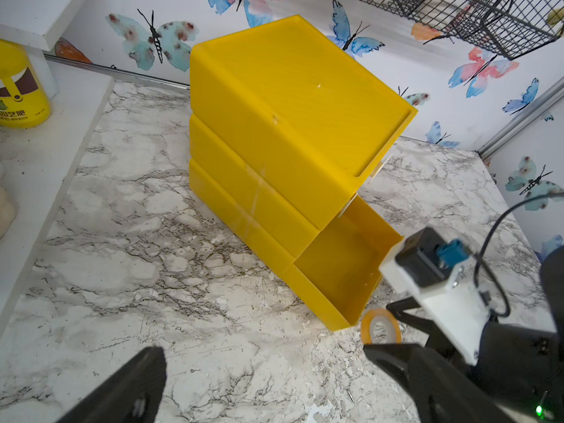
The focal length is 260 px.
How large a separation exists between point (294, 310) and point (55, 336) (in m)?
0.288

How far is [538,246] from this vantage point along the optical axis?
0.678 m

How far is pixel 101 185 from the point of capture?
396 millimetres

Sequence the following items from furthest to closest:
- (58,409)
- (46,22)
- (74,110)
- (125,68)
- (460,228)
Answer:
(460,228) > (125,68) > (74,110) > (46,22) > (58,409)

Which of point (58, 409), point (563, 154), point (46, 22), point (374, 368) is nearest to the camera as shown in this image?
point (58, 409)

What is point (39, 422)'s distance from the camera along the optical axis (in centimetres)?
26.1

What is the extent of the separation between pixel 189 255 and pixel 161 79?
389 mm

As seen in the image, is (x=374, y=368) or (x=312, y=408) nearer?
(x=312, y=408)

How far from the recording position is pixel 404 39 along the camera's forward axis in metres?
0.538

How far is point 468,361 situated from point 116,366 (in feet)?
1.136

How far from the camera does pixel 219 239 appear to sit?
407 mm

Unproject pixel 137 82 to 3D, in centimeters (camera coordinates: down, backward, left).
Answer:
(-23.8, -52.3, 28.5)

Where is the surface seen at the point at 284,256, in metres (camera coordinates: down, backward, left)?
(0.057, -0.349, -0.004)

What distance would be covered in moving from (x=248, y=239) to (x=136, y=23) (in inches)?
16.73

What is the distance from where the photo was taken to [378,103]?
12.00 inches

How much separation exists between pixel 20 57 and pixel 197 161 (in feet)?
0.792

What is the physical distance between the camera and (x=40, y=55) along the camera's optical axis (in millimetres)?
377

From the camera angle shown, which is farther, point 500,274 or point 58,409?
point 500,274

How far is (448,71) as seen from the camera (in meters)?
0.602

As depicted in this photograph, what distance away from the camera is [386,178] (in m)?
0.598

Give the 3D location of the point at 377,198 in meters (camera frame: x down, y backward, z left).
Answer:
(-0.026, -0.556, -0.205)

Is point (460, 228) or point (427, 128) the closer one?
point (460, 228)

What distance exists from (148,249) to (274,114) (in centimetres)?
25.9
